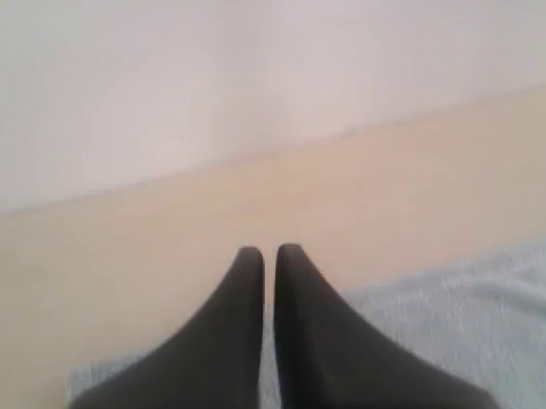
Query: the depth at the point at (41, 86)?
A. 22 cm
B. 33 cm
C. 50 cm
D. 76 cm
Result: C
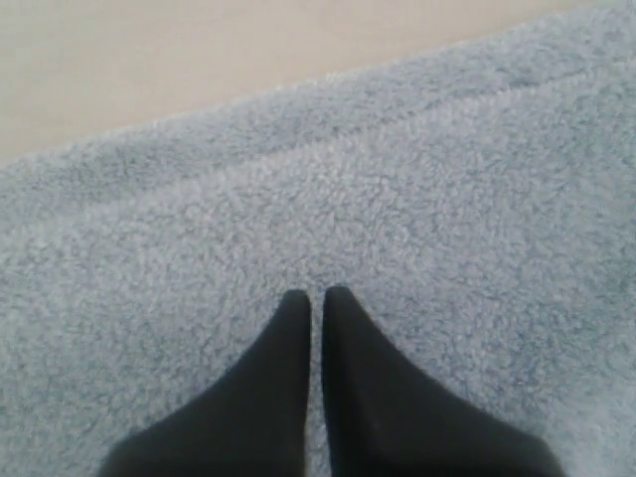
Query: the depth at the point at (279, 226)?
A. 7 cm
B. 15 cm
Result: B
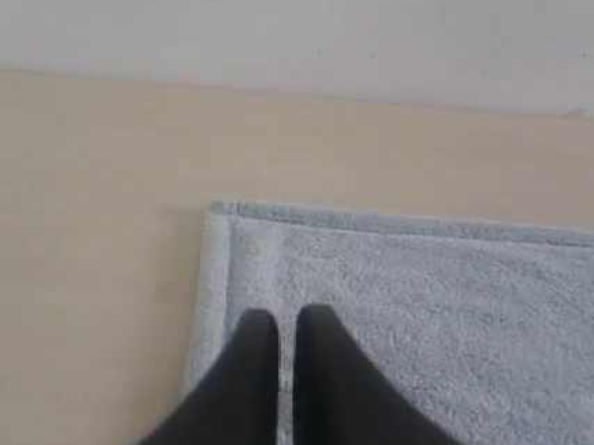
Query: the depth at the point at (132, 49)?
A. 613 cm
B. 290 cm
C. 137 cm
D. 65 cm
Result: D
